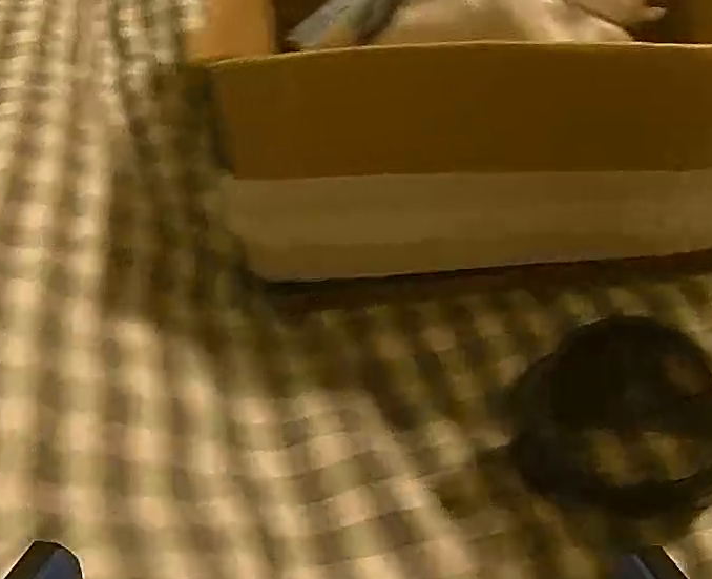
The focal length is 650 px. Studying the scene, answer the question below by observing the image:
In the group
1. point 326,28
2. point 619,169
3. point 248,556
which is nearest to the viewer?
point 248,556

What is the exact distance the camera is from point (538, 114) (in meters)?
0.174

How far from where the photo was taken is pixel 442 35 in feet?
0.837

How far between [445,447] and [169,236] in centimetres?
12.1

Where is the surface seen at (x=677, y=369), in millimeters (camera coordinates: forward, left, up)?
(168, -92, -21)

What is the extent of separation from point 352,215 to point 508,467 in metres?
0.094

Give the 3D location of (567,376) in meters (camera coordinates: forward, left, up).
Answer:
(0.176, -0.060, -0.024)

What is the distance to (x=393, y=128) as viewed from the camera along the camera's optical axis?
177mm

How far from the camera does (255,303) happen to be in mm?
234

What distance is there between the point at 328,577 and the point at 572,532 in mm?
76

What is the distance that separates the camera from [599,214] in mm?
207

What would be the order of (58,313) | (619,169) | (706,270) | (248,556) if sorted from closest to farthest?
1. (248,556)
2. (58,313)
3. (619,169)
4. (706,270)

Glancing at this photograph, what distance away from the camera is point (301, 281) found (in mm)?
244

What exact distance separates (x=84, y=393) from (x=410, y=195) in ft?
0.362

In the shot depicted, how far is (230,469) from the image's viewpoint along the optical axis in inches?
6.71

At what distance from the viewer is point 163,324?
19.7 centimetres

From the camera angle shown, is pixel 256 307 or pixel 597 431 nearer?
pixel 597 431

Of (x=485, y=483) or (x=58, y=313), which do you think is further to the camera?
(x=485, y=483)

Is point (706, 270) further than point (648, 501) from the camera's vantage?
Yes

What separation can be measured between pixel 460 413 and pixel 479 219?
6.6cm

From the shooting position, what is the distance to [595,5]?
0.891 feet

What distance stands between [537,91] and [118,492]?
0.150 m

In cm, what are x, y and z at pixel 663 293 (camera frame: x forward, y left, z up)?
(22.6, -11.6, 0.1)
